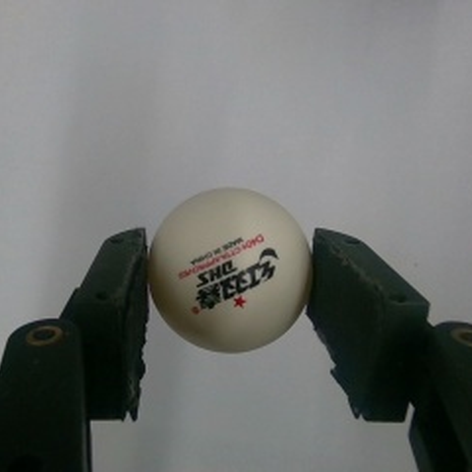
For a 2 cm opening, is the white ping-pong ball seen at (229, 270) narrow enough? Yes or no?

No.

